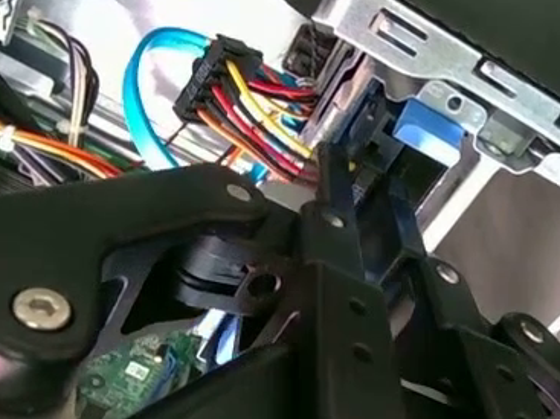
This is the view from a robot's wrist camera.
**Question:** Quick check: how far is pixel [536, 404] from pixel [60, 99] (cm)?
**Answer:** ~28.2cm

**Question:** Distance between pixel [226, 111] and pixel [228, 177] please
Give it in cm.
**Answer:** It's about 5.2cm.

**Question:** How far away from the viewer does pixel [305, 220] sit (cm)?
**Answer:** I'd estimate 11.8cm.

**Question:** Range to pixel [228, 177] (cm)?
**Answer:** About 11.5cm.

